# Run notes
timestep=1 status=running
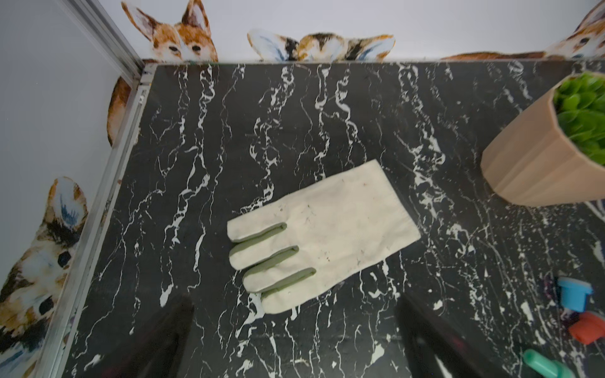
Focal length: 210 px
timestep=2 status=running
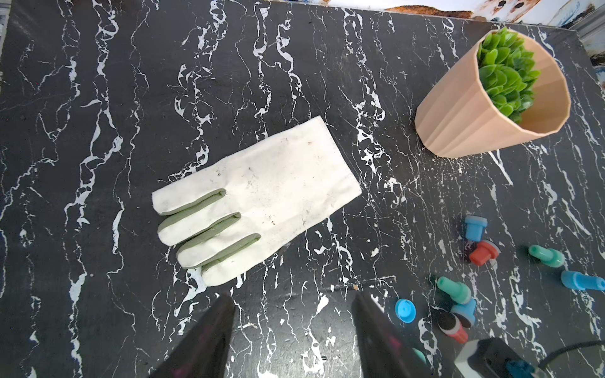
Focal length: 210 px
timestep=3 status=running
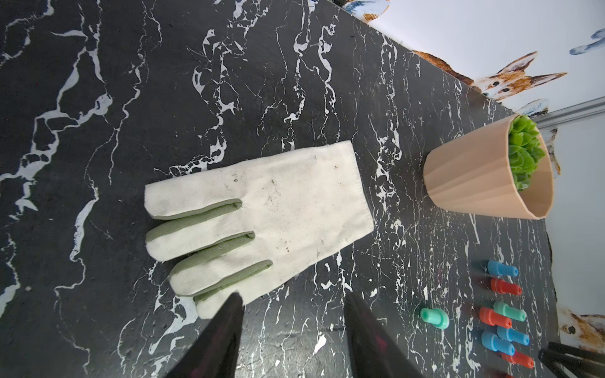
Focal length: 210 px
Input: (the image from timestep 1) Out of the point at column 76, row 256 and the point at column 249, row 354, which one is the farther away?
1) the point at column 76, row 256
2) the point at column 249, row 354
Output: 1)
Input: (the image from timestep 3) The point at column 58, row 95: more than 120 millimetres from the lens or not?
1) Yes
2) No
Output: 1)
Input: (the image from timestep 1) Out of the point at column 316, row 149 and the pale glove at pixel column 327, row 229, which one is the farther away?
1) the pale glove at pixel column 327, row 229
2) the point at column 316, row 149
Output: 2)
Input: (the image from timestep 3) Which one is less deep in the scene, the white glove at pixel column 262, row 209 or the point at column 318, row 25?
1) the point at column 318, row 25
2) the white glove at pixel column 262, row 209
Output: 2)
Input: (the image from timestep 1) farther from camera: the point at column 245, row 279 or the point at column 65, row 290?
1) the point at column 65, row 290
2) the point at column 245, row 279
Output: 1)
